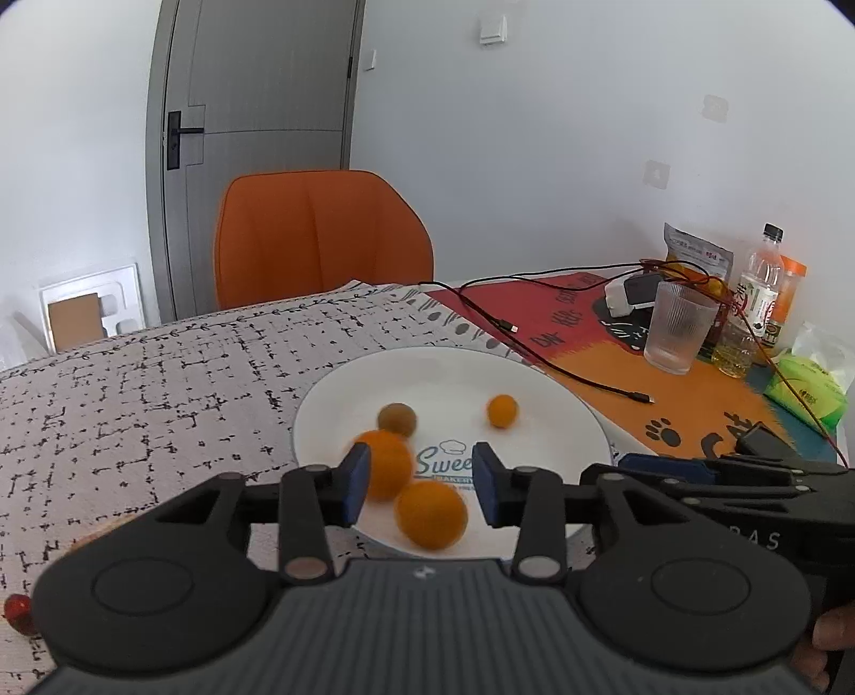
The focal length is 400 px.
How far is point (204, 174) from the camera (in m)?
1.272
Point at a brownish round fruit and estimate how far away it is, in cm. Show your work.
Pixel: (396, 418)
Opposite edges: (379, 412), (416, 424)
Apparent size = √((416 − 379)² + (424 − 412)²) = 39 px
Actual size ≈ 2.8 cm
Distance from the camera = focal length × actual size / apparent size = 400 × 2.8 / 39 = 28.7 cm
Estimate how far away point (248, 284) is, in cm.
62.0
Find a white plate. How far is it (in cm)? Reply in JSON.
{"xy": [449, 384], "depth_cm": 32.4}
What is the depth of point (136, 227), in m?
1.192
